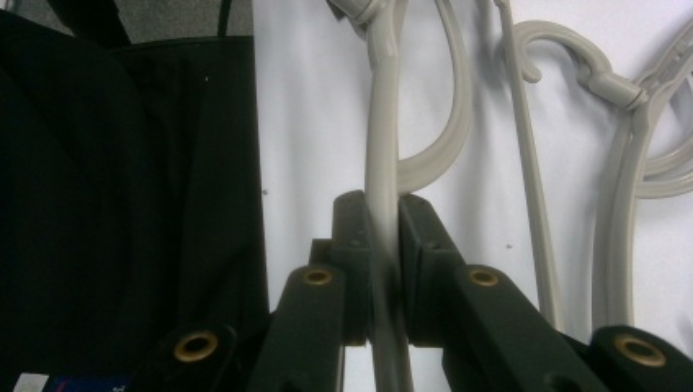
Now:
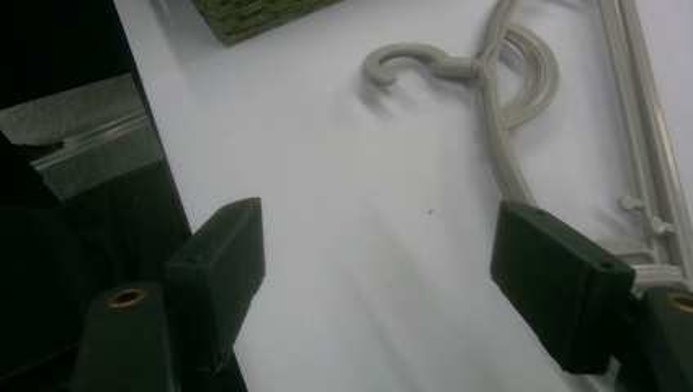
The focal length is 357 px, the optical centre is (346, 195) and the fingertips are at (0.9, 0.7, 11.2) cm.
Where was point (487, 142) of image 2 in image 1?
[608, 196]
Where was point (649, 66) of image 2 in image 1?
out of view
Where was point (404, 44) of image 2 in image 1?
[565, 30]
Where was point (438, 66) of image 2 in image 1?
[595, 80]
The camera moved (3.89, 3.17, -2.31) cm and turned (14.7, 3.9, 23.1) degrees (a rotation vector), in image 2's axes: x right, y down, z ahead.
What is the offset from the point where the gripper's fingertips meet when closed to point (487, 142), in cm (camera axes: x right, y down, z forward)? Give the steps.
Match in image 1: (608, 196)
Lens distortion: small
Corrected for the turn = (608, 196) rotated by (-14.7, -3.9, -23.1) degrees = (570, 190)
Shift in x = 570 − 487 = 83 px
Pixels from centre = 570 − 346 = 224 px
Depth = (focal length × move right − pixels from centre × move ahead) ÷ shift = (357 × 3.89 − 224 × (-2.31)) ÷ 83 = (1388.73 − (-517.44)) ÷ 83 = 1906.17 ÷ 83 = 23.0 cm
Right of the camera = (x − centre x) × depth ÷ focal length = (487 − 346) × 23.0 ÷ 357 = 9.1 cm
Down from the camera = (y − centre y) × depth ÷ focal length = (142 − 195) × 23.0 ÷ 357 = -3.4 cm
Offset = (right, down, depth) − fingertips = (9.1, -3.4, 23.0) − (0.9, 0.7, 11.2) = (8.2, -4.1, 11.8) cm
If I closed now, would that point be between the fingertips? no
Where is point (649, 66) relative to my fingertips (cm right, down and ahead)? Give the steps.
Match in image 1: out of view, so can't triangulate
Depth by eye ≈ 24.7 cm
Right of the camera ≈ 21.2 cm
Down from the camera ≈ -9.1 cm
Offset = (right, down, depth) − fingertips = (21.2, -9.1, 24.7) − (0.9, 0.7, 11.2) = (20.3, -9.8, 13.5) cm
If I closed now, would that point be between the fingertips? no
